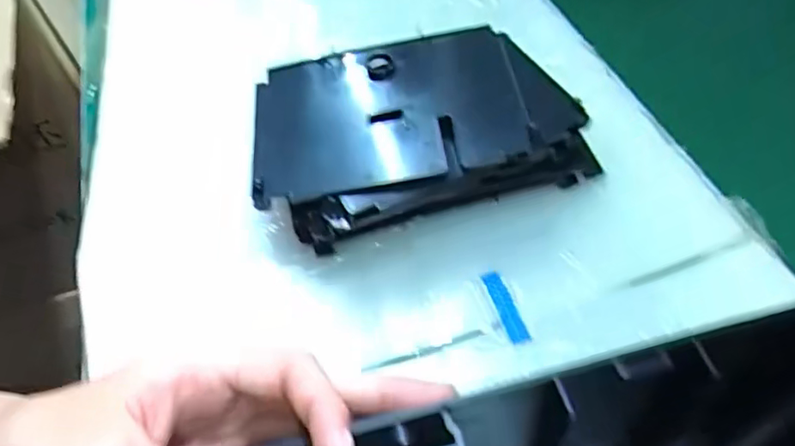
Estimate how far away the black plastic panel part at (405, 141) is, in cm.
40.5
